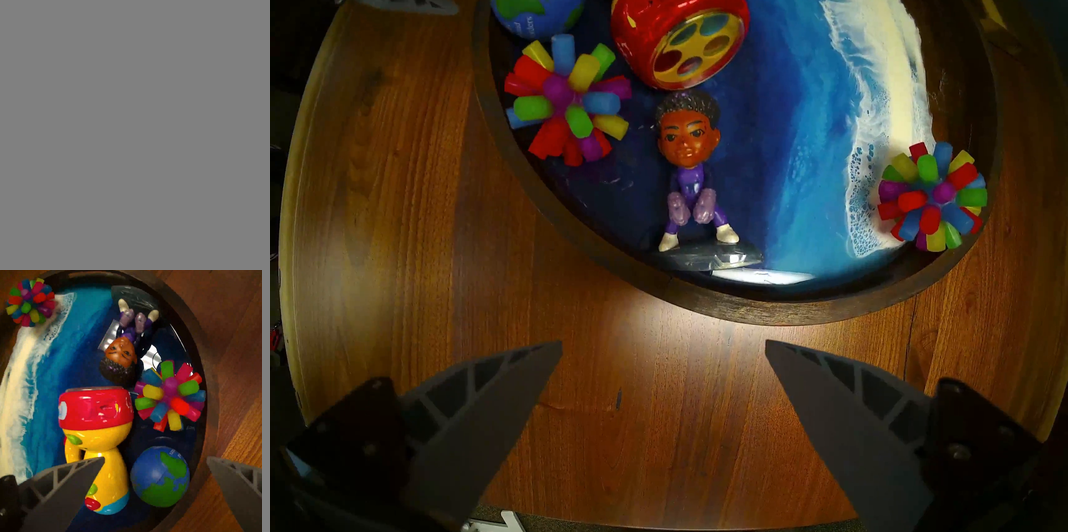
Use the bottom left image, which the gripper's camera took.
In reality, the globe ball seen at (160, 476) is 2.3 inches wide.
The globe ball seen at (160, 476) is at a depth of 5.6 inches.
